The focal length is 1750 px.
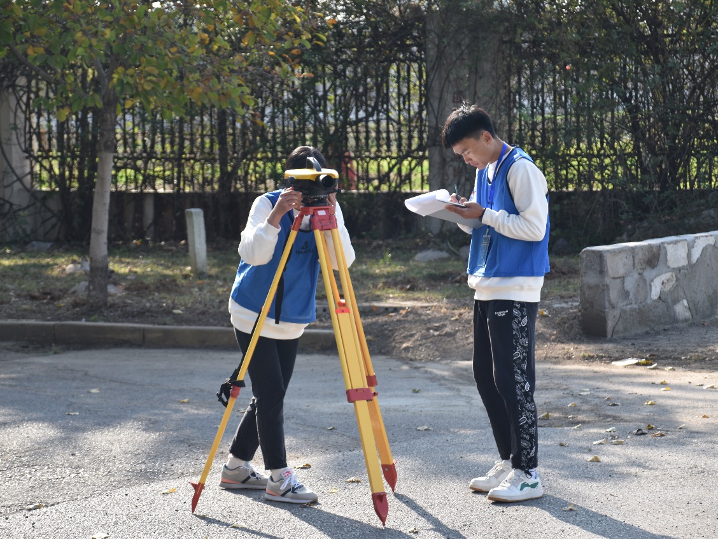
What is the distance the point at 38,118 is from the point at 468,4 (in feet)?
27.2

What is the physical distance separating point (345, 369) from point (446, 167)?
18987 millimetres

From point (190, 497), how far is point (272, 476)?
439mm

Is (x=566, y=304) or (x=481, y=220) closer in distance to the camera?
(x=481, y=220)

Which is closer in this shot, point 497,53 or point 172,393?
point 172,393

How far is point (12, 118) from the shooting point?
92.6 feet

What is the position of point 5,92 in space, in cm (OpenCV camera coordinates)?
(-565, -283, 2796)

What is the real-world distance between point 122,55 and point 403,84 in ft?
36.5

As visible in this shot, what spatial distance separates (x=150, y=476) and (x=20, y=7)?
7.78 metres

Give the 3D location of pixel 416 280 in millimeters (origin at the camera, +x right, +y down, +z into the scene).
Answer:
(696, 135, 21156)

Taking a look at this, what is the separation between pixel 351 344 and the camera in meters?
7.32

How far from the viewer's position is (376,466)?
283 inches

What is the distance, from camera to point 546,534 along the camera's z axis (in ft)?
23.5

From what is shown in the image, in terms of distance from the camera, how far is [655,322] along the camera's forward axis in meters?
16.0

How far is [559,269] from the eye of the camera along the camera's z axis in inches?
856

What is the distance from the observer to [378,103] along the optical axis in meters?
26.9

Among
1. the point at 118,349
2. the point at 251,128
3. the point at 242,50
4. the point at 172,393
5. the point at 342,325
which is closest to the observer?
the point at 342,325

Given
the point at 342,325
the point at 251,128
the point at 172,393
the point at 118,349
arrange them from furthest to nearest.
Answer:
the point at 251,128 → the point at 118,349 → the point at 172,393 → the point at 342,325

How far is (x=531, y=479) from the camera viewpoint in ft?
26.0

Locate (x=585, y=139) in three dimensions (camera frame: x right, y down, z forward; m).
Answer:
(3.14, -1.80, 24.25)

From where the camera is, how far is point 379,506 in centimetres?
715

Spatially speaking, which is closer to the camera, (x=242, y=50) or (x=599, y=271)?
(x=599, y=271)

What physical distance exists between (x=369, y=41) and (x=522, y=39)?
302 cm
